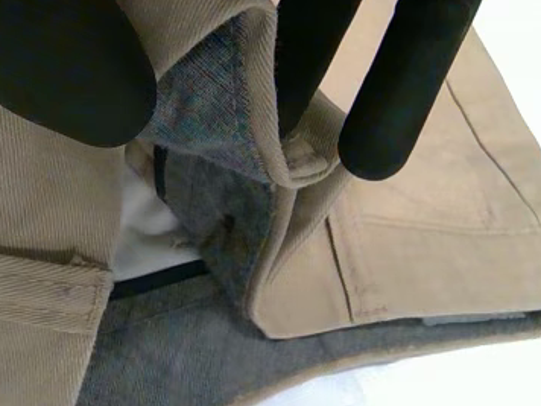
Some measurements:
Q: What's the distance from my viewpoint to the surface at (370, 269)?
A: About 25.4 centimeters.
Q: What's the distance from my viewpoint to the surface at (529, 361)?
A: About 29.2 centimeters.
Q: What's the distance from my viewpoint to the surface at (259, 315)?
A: About 20.9 centimeters.
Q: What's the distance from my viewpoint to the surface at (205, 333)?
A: About 19.8 centimeters.
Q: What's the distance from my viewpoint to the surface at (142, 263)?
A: About 19.9 centimeters.
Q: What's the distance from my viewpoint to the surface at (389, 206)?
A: About 27.9 centimeters.
